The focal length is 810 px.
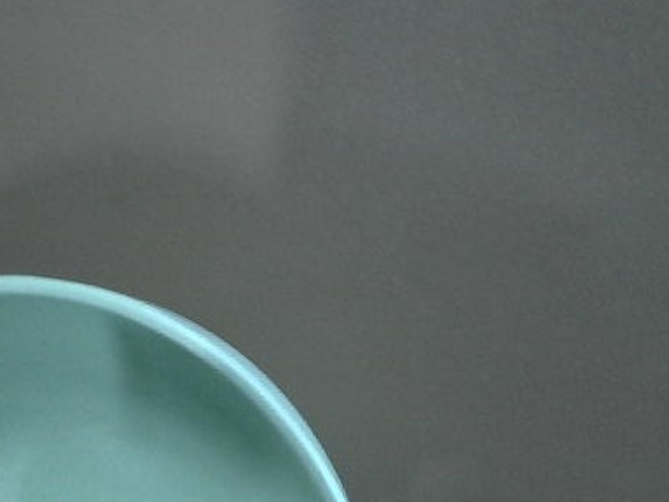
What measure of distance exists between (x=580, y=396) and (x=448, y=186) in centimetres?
6.0

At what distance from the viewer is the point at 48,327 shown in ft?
0.555

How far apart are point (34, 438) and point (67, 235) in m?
0.053

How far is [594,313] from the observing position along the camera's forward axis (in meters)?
0.202

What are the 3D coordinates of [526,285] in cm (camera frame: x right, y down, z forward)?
(4.7, 0.8, 20.3)

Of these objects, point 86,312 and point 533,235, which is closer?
point 86,312

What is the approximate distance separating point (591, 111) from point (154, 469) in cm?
13.5

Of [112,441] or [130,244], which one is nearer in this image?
[112,441]

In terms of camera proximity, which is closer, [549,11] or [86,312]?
[86,312]

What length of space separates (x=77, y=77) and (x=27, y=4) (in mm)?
25

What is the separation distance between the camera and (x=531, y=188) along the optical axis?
202mm

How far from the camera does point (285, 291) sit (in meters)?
0.206

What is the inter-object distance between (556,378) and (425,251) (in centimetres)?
4.4

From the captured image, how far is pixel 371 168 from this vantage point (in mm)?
204

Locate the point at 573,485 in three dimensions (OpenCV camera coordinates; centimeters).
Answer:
(5.8, 5.7, 20.3)

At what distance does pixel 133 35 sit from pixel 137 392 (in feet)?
0.302

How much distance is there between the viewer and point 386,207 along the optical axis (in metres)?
0.204

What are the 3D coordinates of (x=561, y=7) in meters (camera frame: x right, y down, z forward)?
(0.056, -0.060, 0.200)

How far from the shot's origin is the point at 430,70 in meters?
0.203

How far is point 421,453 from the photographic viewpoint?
20.5 cm

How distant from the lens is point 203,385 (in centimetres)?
17.9
